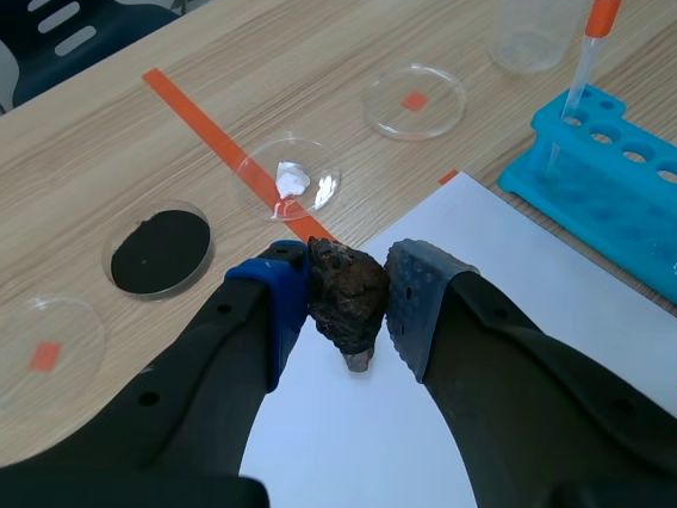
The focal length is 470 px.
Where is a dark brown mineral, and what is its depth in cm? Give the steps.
Pixel: (345, 296)
Opposite edges: (309, 305), (387, 303)
Span in pixels = √((387 − 309)² + (305 − 303)²) = 78 px
Actual span ≈ 2.5 cm
Depth = focal length × actual span ÷ span in pixels = 470 × 2.5 ÷ 78 = 15.1 cm
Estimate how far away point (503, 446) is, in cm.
9.3
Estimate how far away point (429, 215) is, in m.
0.359
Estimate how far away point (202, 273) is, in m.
0.358
